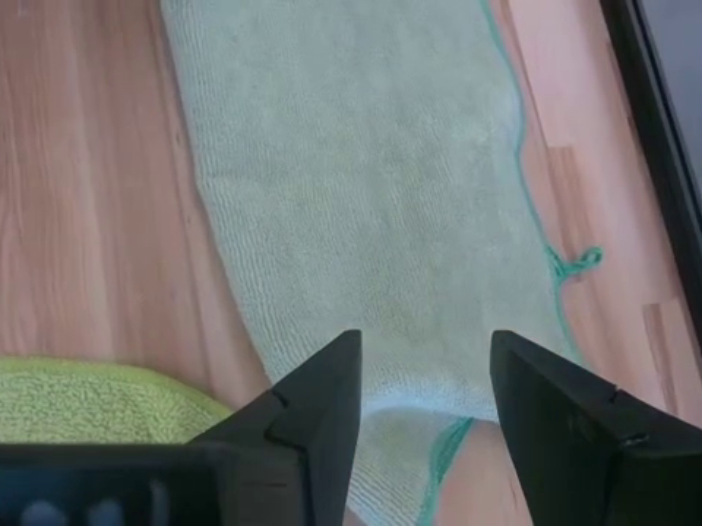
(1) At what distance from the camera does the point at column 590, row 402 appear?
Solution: 2.6 inches
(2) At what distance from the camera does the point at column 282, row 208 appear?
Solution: 9.2 inches
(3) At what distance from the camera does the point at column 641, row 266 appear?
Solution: 12.3 inches
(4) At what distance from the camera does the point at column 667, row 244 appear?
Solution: 12.9 inches
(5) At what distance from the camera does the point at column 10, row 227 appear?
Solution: 7.7 inches
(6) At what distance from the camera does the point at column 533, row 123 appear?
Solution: 12.0 inches
